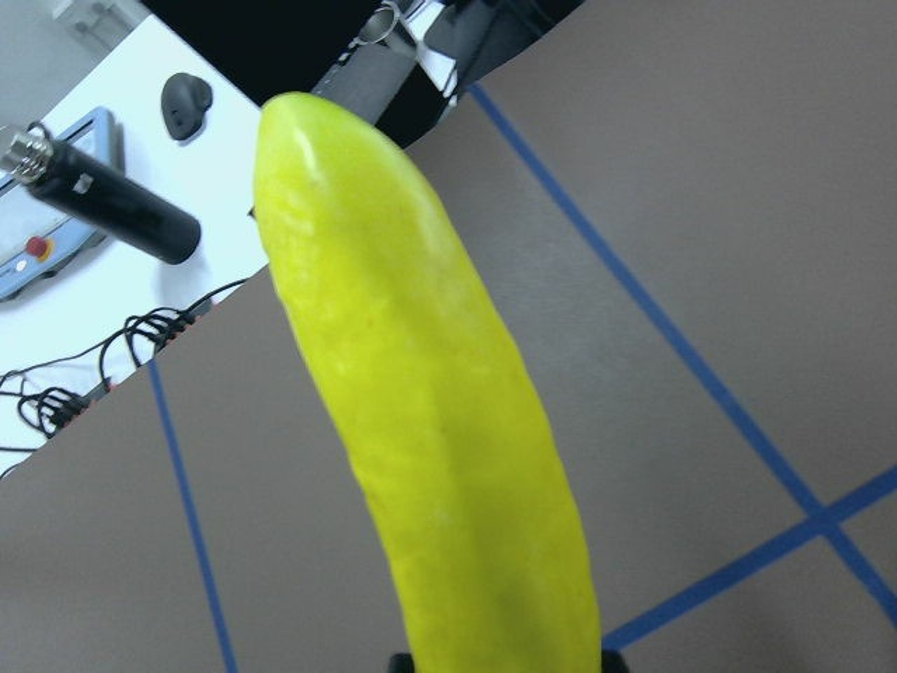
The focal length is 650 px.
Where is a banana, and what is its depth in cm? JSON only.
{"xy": [409, 349], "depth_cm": 11.3}
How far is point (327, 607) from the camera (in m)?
0.459
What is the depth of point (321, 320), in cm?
11.9
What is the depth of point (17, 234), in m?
0.933
